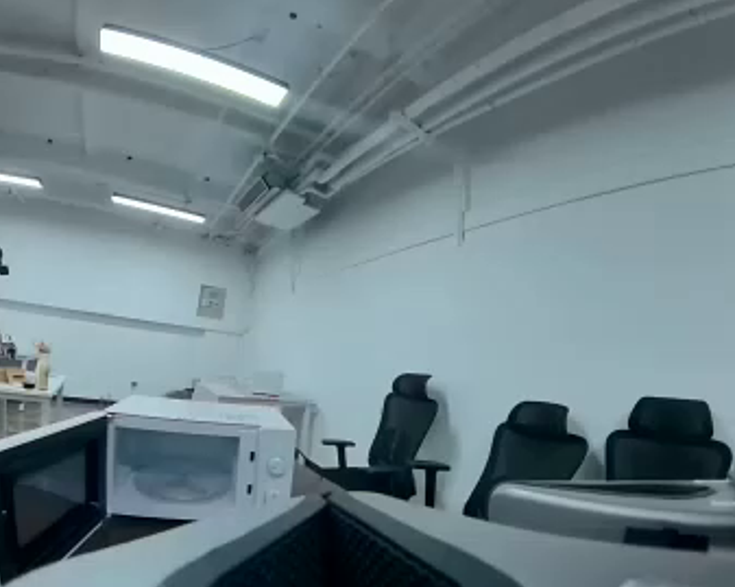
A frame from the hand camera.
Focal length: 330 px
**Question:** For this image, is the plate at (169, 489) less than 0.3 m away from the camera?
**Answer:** No.

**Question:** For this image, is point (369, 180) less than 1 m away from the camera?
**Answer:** No.

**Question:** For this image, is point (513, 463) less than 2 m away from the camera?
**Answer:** Yes.

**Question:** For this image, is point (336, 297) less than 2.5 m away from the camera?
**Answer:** No.

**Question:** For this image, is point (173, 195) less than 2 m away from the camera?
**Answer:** No.

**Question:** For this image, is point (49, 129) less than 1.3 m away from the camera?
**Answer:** No.

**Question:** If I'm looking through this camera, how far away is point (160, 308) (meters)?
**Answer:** 4.58 m.

